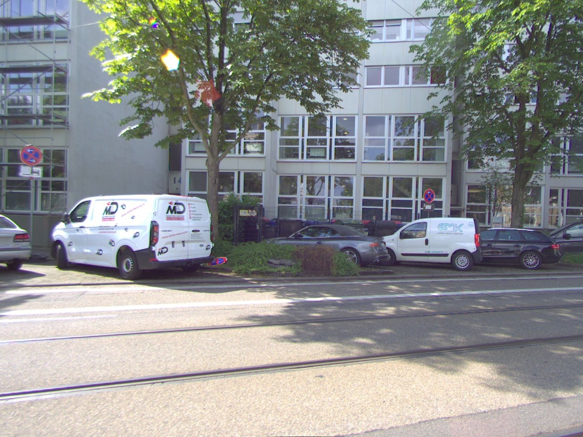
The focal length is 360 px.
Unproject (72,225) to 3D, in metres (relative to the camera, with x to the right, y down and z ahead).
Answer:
(-5.70, 0.18, 9.63)

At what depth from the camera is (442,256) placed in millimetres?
11707

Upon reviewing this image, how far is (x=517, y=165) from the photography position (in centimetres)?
1525

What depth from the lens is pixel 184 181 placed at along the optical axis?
23.1 m

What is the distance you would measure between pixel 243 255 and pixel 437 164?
1615cm

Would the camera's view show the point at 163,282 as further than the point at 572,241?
No

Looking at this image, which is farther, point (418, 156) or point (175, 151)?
point (175, 151)

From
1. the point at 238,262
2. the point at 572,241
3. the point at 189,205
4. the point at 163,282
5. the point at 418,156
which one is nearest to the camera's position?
the point at 163,282

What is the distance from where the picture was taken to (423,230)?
39.4 feet

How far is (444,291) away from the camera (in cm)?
739

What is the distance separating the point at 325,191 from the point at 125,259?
53.1ft

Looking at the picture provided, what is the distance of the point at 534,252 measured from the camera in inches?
488

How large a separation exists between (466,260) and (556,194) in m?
24.8

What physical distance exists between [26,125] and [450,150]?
25.5 meters

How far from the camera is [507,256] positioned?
12659mm

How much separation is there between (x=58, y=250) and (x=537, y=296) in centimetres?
1156

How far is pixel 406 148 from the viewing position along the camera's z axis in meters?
26.4

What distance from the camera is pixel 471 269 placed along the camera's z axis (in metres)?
11.0

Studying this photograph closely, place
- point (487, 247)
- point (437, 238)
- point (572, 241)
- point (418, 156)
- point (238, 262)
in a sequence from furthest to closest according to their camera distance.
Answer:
point (418, 156)
point (572, 241)
point (487, 247)
point (437, 238)
point (238, 262)

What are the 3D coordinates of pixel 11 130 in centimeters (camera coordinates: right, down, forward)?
(-1270, -383, 1692)

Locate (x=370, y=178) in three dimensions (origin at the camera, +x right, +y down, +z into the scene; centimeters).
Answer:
(602, -290, 2688)

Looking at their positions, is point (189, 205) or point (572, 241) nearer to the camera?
point (189, 205)

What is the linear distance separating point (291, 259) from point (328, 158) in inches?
574
